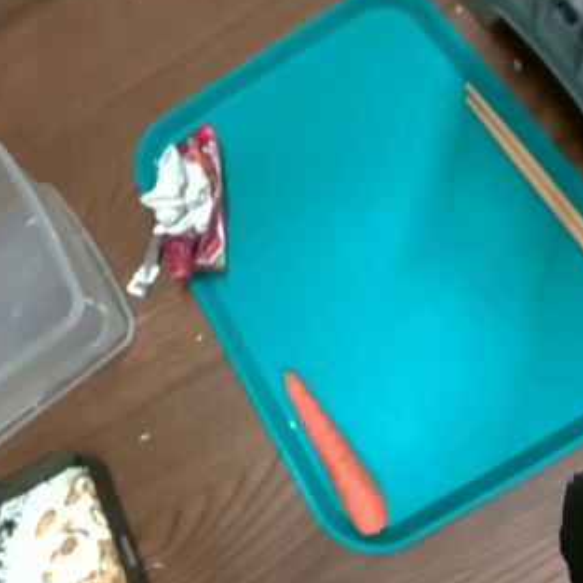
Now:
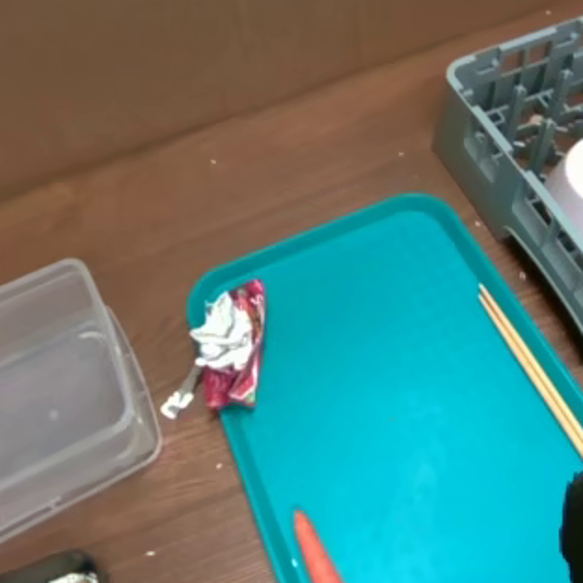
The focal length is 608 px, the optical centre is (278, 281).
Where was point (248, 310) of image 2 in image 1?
[202, 161]
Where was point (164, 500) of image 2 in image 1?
[149, 381]
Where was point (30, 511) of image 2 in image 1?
[16, 414]
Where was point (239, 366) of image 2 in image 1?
[200, 227]
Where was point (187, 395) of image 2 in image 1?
[152, 269]
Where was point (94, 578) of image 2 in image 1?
[91, 470]
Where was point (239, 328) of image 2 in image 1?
[194, 185]
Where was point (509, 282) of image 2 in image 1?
[502, 76]
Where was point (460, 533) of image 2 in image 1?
[466, 369]
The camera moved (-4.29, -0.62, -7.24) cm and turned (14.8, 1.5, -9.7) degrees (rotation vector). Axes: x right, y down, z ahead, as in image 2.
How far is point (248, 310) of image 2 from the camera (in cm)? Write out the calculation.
In image 1: (202, 161)
Lens distortion: small
Without the rotation = (202, 161) rotated by (-14.8, -1.5, 9.7) degrees = (195, 307)
Parallax in x = 195 − 248 = -53 px
Pixels from centre = 195 − 278 = -83 px
Depth = (focal length × move right − pixels from centre × move ahead) ÷ parallax = (608 × (-4.29) − (-83) × (-7.24)) ÷ (-53) = (-2608.32 − 600.92) ÷ (-53) = -3209.24 ÷ (-53) = 60.6 cm
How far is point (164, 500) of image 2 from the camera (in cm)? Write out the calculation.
In image 1: (149, 381)
Lens distortion: small
Without the rotation = (149, 381) rotated by (-14.8, -1.5, 9.7) degrees = (91, 526)
Parallax in x = 91 − 164 = -73 px
Pixels from centre = 91 − 278 = -187 px
Depth = (focal length × move right − pixels from centre × move ahead) ÷ parallax = (608 × (-4.29) − (-187) × (-7.24)) ÷ (-73) = (-2608.32 − 1353.88) ÷ (-73) = -3962.2 ÷ (-73) = 54.3 cm
